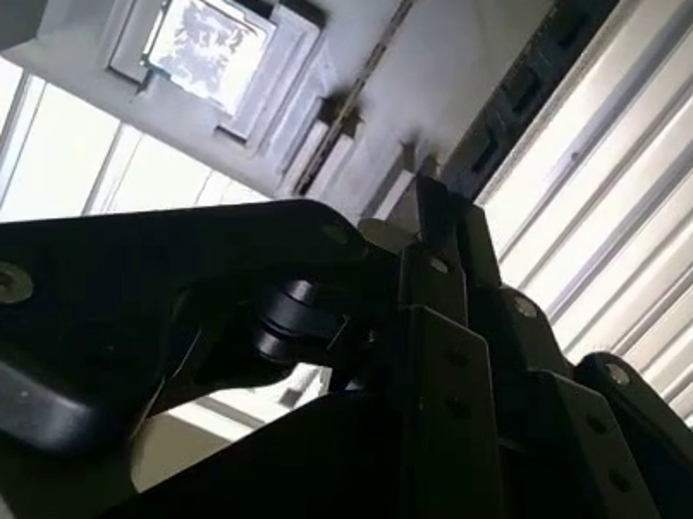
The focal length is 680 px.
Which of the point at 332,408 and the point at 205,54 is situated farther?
the point at 205,54

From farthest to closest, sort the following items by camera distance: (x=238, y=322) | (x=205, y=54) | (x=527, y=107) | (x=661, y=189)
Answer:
(x=661, y=189) → (x=205, y=54) → (x=527, y=107) → (x=238, y=322)

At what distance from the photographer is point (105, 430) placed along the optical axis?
70mm

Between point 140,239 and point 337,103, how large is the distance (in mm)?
176

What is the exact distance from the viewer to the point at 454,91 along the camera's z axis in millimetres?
252

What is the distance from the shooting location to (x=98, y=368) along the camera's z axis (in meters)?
0.07

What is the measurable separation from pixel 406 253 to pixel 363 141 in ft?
0.52

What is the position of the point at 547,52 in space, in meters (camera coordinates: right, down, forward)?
(0.046, -0.048, 0.152)

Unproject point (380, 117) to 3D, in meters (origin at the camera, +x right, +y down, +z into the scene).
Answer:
(0.013, -0.054, 0.259)

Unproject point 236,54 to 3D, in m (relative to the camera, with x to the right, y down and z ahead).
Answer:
(-0.038, -0.072, 0.241)

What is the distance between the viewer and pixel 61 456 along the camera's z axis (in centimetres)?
7.1

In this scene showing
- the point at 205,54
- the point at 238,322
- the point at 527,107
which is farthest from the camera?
the point at 205,54

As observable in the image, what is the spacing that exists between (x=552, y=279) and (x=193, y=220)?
9.13 inches

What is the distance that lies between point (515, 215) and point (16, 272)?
233mm

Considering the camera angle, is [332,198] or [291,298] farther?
[332,198]

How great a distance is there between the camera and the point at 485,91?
0.823 ft

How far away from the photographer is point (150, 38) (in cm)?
24.3

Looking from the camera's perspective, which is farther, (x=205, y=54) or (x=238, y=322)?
(x=205, y=54)

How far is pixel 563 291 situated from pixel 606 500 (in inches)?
9.40

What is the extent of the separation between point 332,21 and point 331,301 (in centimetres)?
16.5

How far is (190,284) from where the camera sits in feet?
0.29

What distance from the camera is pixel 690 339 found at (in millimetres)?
308

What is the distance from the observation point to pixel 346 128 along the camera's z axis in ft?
0.81
